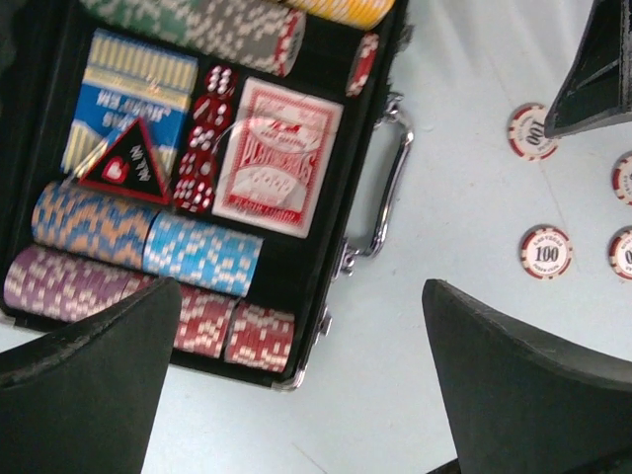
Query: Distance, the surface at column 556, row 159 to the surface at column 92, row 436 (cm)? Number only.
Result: 34.4
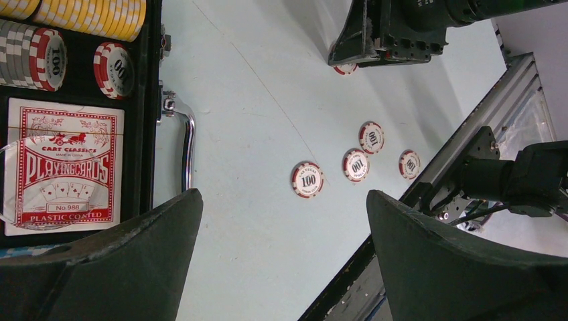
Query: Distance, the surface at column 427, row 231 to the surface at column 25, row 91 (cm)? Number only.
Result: 24.7
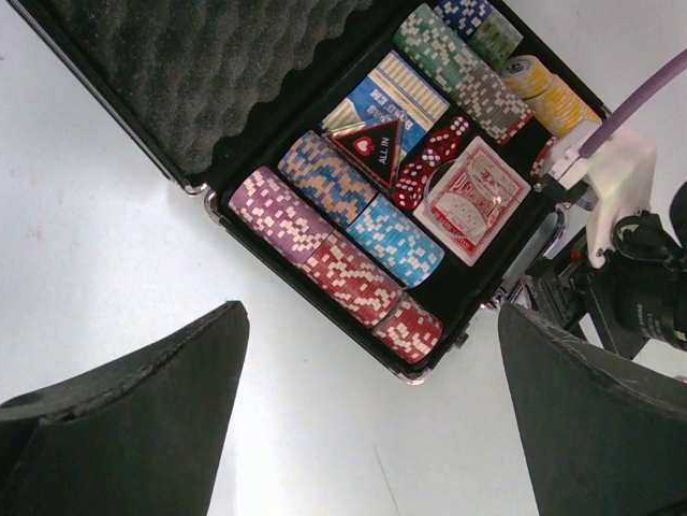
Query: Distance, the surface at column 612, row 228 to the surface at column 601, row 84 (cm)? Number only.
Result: 24.5
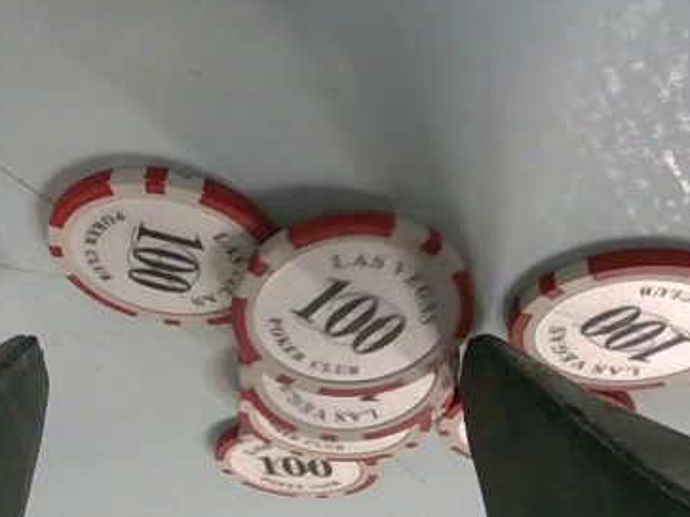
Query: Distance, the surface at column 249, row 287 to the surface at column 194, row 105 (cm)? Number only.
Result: 3.5
